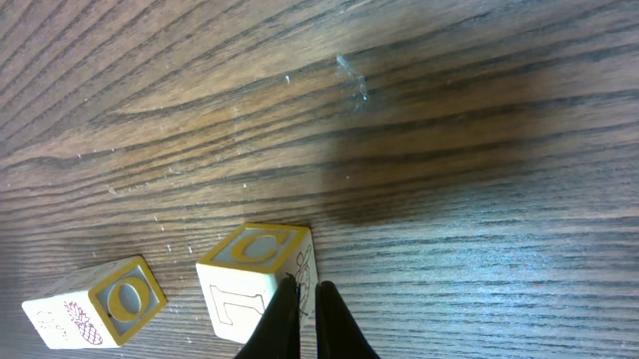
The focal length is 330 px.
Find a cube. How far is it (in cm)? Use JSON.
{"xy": [87, 312], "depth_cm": 14.2}
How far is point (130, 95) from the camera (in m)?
0.13
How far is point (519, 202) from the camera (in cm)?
9.2
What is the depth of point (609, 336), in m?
0.10
